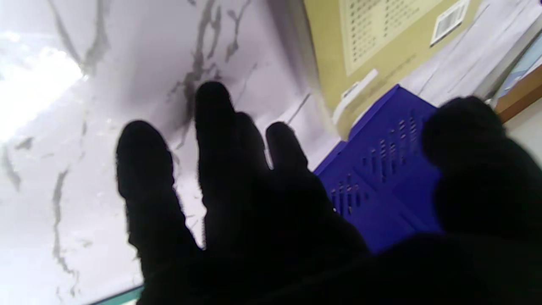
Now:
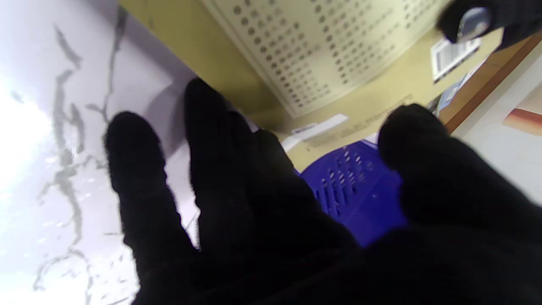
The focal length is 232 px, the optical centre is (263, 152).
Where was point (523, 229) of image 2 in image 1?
on the gripper
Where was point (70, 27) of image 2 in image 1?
out of view
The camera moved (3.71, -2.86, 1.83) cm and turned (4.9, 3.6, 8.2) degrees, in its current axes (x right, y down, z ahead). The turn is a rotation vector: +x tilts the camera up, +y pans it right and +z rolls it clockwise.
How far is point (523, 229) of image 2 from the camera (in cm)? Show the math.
Same point in image 1: it moves with the camera, so can't triangulate
Estimated depth ~ 4.8 cm
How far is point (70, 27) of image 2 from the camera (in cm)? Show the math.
Same point in image 1: out of view, so can't triangulate
Estimated depth ~ 7.2 cm
